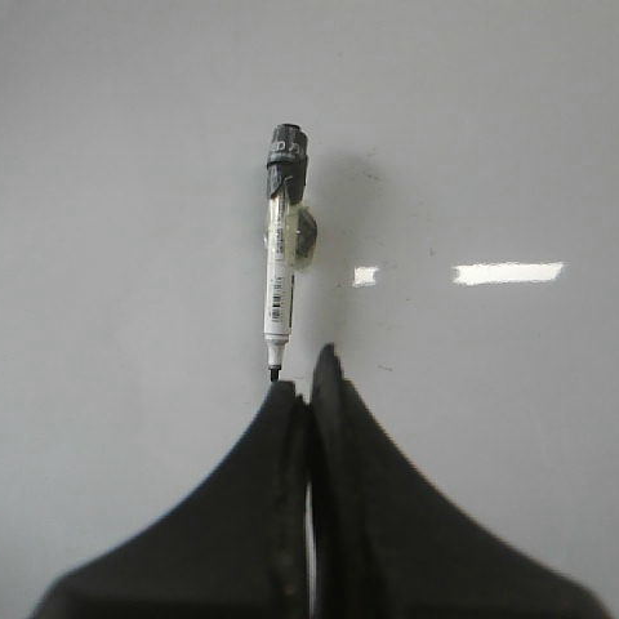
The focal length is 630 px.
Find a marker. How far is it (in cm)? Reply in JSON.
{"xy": [289, 147], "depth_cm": 31.8}
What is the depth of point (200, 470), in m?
0.349
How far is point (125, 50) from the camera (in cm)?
37.0
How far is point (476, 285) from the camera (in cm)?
35.6
